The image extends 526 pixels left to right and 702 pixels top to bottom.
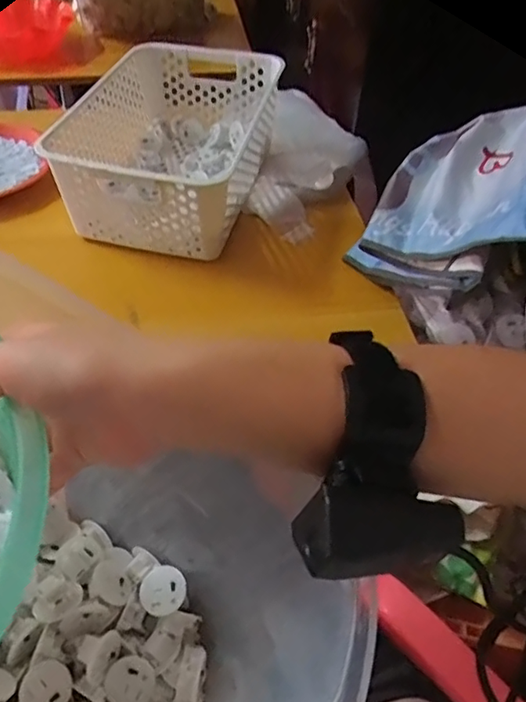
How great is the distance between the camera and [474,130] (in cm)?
56.7

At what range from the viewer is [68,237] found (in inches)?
25.40

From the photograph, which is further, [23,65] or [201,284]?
[23,65]

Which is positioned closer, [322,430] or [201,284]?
[322,430]

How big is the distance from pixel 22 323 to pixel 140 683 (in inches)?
10.32

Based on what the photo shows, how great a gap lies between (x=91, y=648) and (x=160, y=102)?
0.689m

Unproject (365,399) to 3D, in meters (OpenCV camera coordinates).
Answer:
(0.045, 0.021, 0.240)

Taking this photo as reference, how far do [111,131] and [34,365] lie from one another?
0.564m

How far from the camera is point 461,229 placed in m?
0.524

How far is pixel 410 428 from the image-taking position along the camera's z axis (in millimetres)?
235

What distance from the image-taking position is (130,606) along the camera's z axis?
0.393m

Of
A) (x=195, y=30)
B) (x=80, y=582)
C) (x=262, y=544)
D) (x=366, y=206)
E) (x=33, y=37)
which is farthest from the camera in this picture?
(x=195, y=30)

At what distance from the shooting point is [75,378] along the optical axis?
0.219 m

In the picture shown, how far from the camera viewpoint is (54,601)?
1.213 ft

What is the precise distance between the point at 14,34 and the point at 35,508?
3.821 feet

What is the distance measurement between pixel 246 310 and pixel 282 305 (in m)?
0.046

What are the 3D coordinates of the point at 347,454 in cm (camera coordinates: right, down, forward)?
(3.7, 4.4, 23.8)

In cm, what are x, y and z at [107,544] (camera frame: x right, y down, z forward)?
(-11.8, 14.8, 42.0)

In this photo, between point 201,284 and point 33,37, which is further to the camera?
point 33,37

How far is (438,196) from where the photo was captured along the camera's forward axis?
0.551m

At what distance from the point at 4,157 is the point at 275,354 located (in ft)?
2.196

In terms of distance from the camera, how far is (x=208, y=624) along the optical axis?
0.410 meters

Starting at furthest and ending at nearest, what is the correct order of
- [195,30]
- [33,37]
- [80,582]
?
[195,30] → [33,37] → [80,582]
